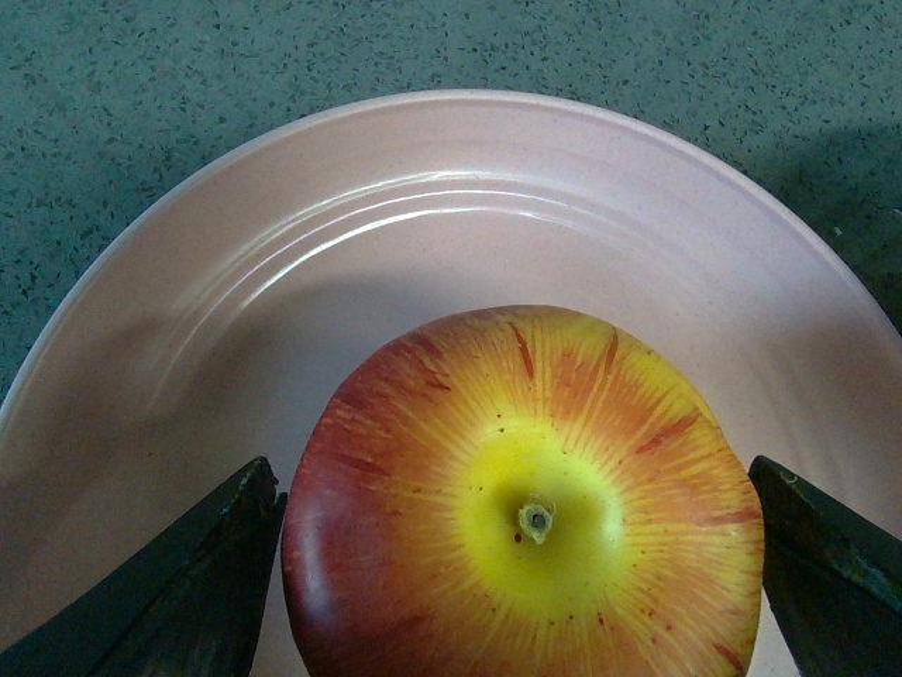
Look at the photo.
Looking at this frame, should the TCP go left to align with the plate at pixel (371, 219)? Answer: yes
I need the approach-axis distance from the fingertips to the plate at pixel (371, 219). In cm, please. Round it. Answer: About 6 cm.
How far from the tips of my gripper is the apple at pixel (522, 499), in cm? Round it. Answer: 3 cm, roughly.
